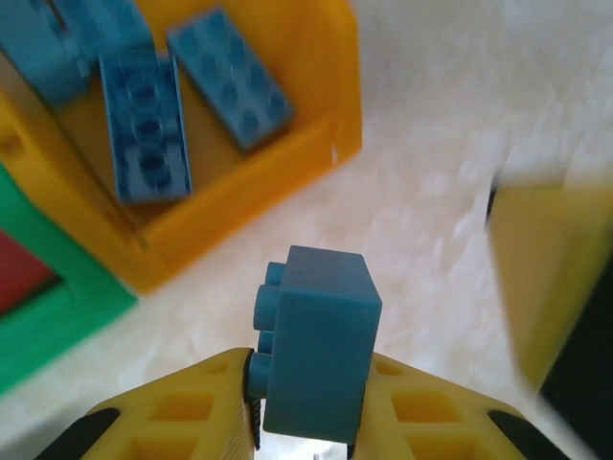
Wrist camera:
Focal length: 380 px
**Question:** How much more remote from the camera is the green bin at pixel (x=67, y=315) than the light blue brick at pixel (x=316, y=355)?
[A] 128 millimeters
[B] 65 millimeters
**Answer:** B

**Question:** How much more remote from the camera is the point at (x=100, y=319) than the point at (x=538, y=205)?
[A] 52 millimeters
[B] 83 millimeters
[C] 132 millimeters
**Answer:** B

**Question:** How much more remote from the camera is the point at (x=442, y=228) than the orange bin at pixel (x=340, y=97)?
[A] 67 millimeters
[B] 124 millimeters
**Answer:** A

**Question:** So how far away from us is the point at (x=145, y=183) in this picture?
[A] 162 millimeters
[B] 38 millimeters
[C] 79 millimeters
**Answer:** A

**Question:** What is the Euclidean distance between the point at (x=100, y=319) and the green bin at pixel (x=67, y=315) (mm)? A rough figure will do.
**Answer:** 12 millimeters

